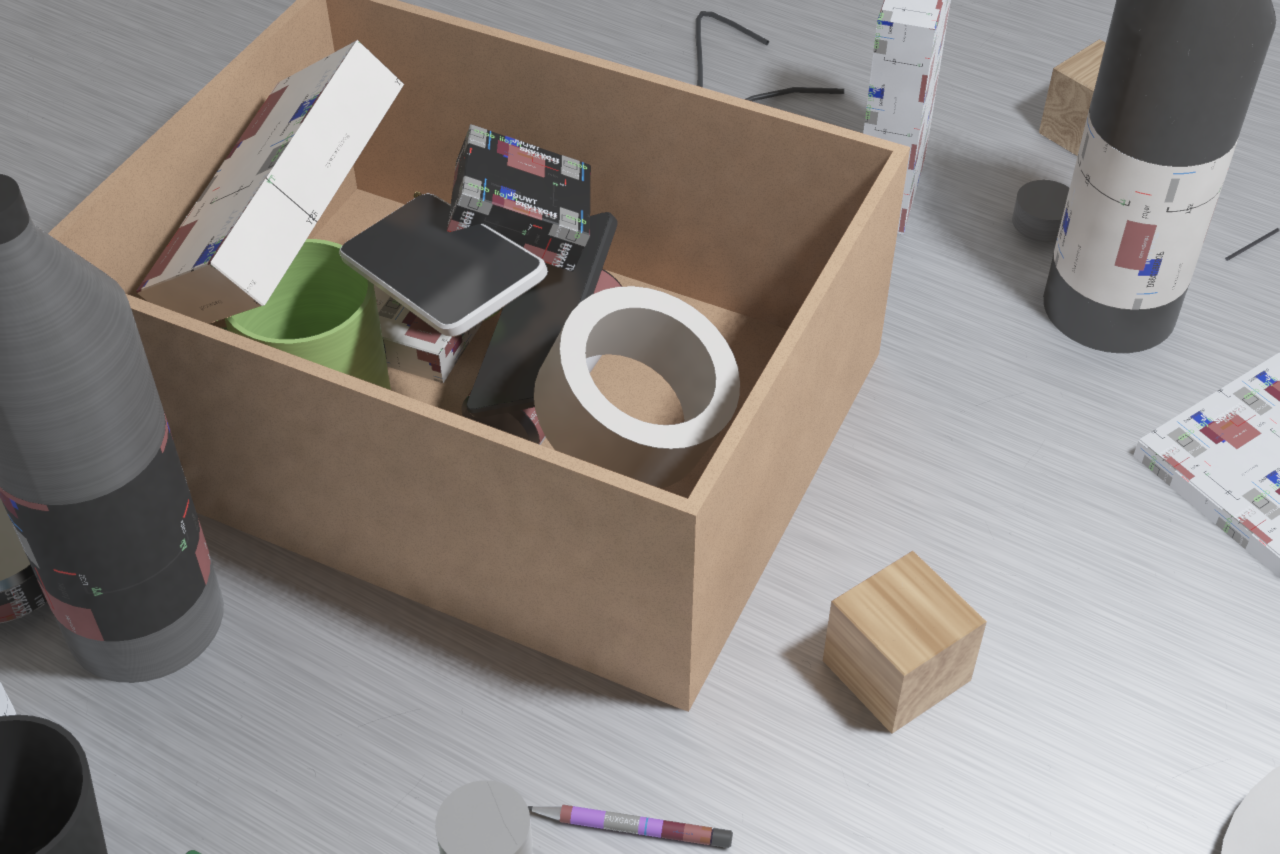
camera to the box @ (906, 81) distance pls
~106.7 centimeters
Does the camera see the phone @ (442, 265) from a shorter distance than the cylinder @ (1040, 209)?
Yes
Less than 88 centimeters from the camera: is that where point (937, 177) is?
No
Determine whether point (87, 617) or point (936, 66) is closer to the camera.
Point (87, 617)
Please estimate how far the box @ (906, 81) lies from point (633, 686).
~43.2 centimeters
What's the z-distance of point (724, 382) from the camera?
~91.6 centimeters
